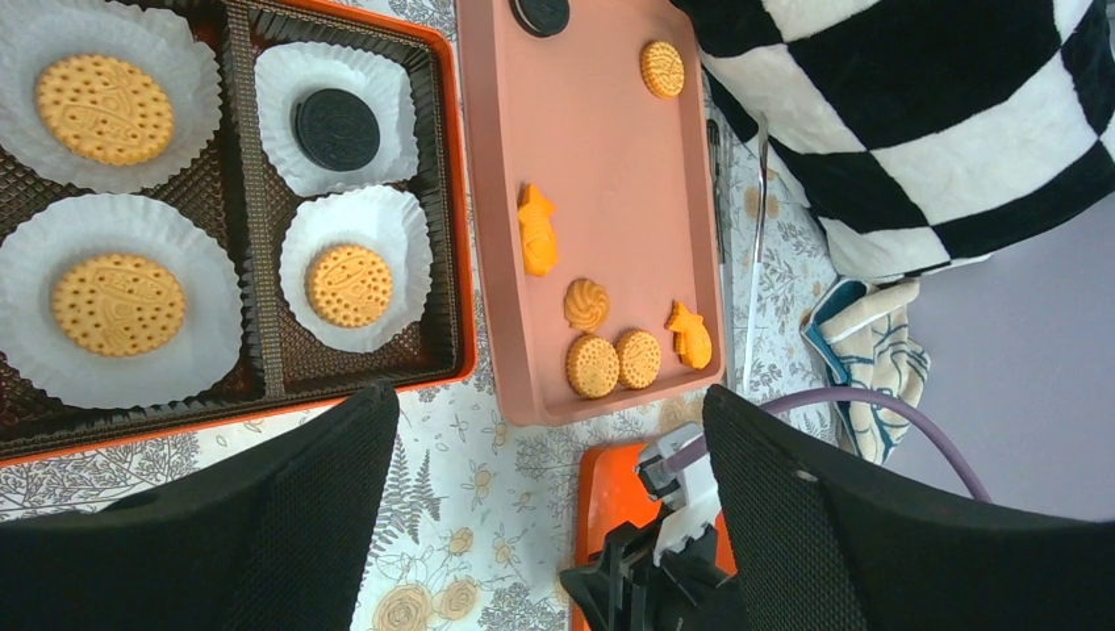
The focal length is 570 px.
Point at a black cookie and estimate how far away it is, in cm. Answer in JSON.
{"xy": [334, 118], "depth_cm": 31.9}
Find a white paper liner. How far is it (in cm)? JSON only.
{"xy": [87, 226], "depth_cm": 24.9}
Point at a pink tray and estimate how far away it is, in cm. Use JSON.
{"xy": [571, 128], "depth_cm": 43.2}
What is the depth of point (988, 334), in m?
0.723
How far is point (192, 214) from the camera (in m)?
0.281
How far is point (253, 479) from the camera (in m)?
0.083
